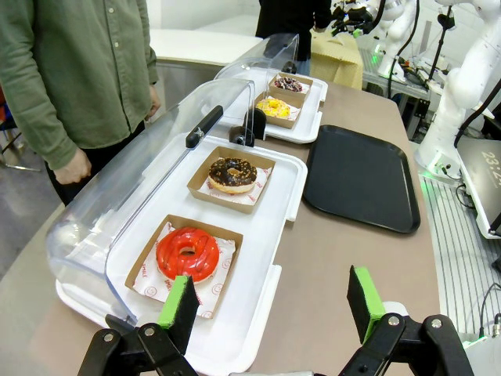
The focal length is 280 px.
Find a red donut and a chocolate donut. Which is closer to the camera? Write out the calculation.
Red donut: at (189, 251), depth ≈ 43.4 cm
Chocolate donut: at (232, 175), depth ≈ 56.4 cm
Compare the depths: 43.4 < 56.4
Closer: red donut
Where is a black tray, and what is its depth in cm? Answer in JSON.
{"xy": [358, 180], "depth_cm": 66.1}
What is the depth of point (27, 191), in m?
1.535
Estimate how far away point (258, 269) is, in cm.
44.2
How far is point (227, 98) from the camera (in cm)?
69.3
